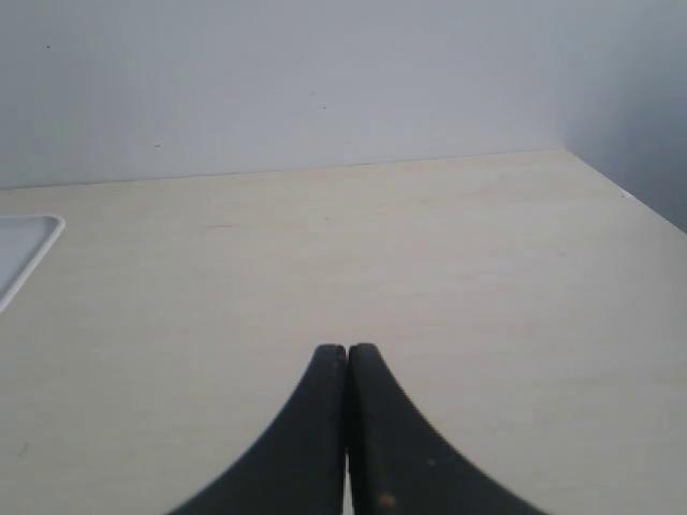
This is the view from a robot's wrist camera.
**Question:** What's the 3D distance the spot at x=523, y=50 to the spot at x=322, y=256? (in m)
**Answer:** Close to 0.366 meters.

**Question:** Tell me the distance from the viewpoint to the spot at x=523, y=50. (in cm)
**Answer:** Roughly 64.1 centimeters.

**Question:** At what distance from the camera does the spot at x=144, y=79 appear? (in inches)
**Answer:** Roughly 23.8 inches.

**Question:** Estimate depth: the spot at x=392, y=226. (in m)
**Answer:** About 0.548 meters.

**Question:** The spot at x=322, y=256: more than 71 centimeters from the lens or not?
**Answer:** No.

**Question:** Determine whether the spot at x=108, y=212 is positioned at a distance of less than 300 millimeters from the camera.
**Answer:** No.

